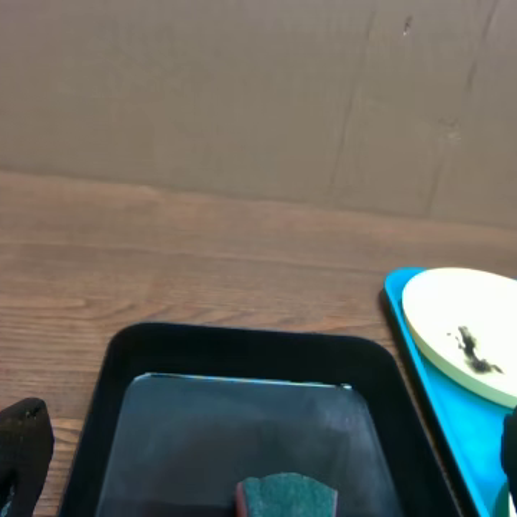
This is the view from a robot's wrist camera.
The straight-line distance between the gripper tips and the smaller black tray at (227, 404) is 22.4 cm.
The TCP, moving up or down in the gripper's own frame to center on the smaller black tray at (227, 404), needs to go 14.9 cm down.
